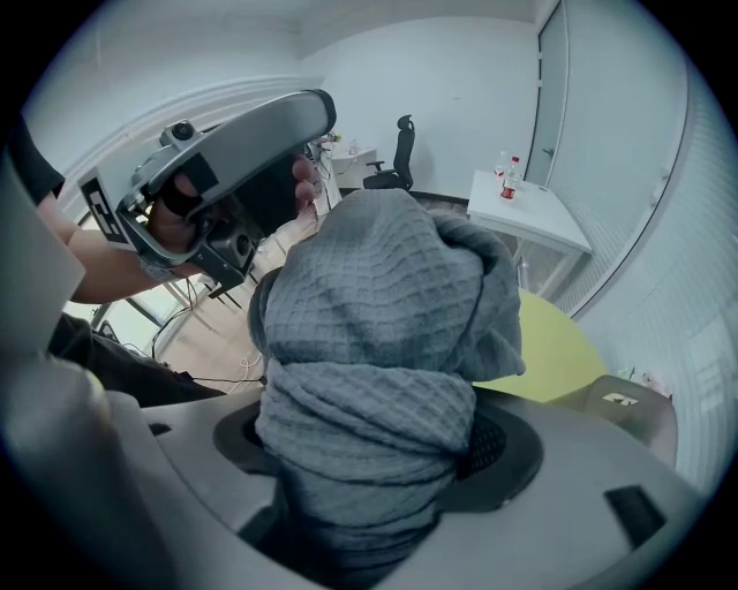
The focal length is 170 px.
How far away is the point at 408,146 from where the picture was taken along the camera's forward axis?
1557 mm

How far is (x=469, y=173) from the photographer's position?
1.861 metres

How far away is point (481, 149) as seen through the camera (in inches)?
61.11

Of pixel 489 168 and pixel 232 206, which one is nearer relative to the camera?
pixel 232 206

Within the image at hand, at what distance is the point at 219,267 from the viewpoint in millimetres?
123

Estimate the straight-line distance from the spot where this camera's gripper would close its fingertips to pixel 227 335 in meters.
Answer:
1.974

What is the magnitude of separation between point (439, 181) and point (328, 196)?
1672 mm

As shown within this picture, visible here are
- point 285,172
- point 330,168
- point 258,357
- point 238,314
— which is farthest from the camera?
point 330,168

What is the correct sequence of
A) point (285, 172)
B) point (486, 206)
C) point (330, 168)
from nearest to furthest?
point (285, 172) → point (486, 206) → point (330, 168)

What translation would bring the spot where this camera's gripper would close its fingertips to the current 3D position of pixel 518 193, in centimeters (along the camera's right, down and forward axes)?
(89.8, -66.4, 65.9)

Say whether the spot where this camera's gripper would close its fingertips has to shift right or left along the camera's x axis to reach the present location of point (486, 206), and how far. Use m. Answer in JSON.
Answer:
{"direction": "right", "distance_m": 0.549}

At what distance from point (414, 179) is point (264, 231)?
2.832 meters

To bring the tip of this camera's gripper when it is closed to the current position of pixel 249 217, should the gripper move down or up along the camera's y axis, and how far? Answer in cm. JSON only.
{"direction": "up", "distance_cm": 12.2}

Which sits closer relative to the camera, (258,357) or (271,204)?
(271,204)

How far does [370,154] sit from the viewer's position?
2.178m

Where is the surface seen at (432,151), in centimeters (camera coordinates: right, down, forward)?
(85.3, -192.1, 187.1)

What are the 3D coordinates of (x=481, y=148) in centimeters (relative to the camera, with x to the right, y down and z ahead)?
(137.9, -181.0, 154.4)

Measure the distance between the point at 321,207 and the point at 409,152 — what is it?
1569mm

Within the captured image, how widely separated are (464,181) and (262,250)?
2991 millimetres

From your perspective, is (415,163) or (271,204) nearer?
(271,204)

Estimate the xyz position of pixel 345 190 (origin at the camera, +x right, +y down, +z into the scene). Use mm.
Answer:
(-443, -1948, 2959)

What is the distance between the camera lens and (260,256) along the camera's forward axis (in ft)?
7.088

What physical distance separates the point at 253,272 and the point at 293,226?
3.282ft

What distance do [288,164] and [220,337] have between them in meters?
2.052

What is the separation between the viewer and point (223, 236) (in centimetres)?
11.2

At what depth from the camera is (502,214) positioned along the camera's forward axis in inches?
24.35

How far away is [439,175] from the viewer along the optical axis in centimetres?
208.8
